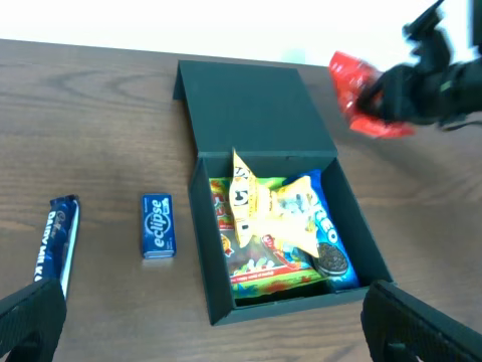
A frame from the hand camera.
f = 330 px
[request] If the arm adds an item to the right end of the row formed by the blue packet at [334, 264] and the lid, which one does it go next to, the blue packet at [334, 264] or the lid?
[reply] the blue packet
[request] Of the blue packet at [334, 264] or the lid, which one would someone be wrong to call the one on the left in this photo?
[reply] the blue packet
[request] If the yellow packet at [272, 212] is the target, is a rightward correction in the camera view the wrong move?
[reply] no
